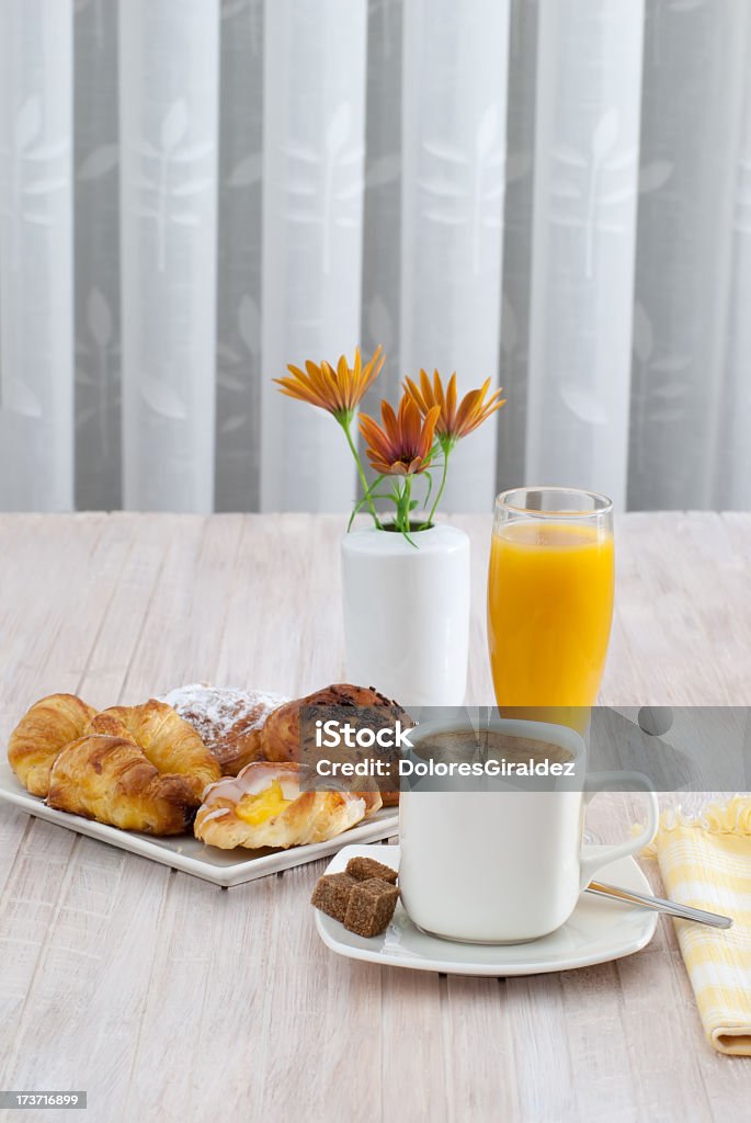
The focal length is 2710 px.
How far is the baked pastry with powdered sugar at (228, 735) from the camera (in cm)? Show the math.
Edges: (158, 699), (282, 699)
Real size ≈ 6.3 cm
Size in the image = 282 − 158 = 124 px
Distance from the camera = focal length × real size ÷ size in the image = 2710 × 6.3 ÷ 124 = 137.7 cm
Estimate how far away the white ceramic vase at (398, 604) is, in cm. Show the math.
Edges: (415, 530), (414, 707)
Real size ≈ 9.5 cm
Size in the image = √((415 − 414)² + (707 − 530)²) = 177 px
Distance from the camera = focal length × real size ÷ size in the image = 2710 × 9.5 ÷ 177 = 145.5 cm
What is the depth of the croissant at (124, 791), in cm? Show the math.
Edges: (53, 762), (198, 807)
Real size ≈ 7.3 cm
Size in the image = √((198 − 53)² + (807 − 762)²) = 152 px
Distance from the camera = focal length × real size ÷ size in the image = 2710 × 7.3 ÷ 152 = 130.2 cm
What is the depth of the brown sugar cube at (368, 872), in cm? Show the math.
Edges: (344, 870), (397, 875)
Real size ≈ 2.4 cm
Size in the image = √((397 − 344)² + (875 − 870)²) = 53 px
Distance from the camera = focal length × real size ÷ size in the image = 2710 × 2.4 ÷ 53 = 122.7 cm
